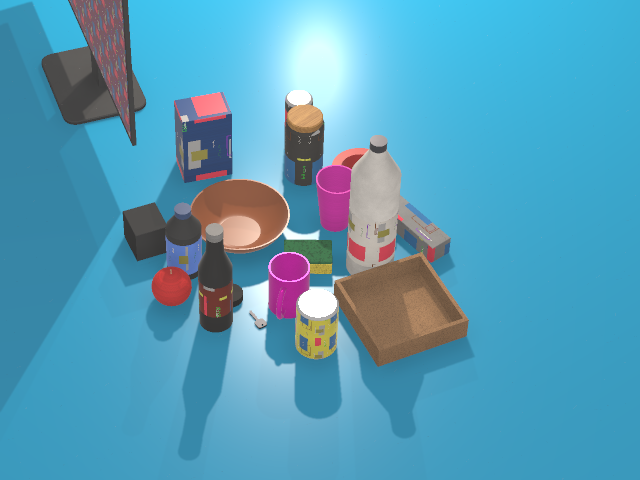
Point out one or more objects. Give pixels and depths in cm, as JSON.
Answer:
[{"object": "box", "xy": [421, 232], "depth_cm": 326.8}, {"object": "bowl", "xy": [242, 213], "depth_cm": 333.8}]

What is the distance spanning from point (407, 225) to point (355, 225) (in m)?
0.166

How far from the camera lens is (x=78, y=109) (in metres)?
3.520

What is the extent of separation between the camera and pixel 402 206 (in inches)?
130.48

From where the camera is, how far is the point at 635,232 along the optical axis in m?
3.341

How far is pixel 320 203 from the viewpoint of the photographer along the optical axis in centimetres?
327.8

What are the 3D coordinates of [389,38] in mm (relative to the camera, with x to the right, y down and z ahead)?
(146, -424, 3718)

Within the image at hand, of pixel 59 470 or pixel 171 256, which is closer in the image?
pixel 59 470

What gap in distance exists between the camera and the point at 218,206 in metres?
3.333

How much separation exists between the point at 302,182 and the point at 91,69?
1.771 feet

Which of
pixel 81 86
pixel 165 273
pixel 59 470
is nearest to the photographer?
pixel 59 470

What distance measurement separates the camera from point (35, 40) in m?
3.680

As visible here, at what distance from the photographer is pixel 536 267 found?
3.270m

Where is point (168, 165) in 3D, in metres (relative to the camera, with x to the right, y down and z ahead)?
(-0.294, -0.145, 3.430)

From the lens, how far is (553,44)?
12.207 ft

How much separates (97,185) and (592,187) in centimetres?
95.4

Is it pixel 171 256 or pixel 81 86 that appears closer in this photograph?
pixel 171 256

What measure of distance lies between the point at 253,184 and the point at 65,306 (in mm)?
433
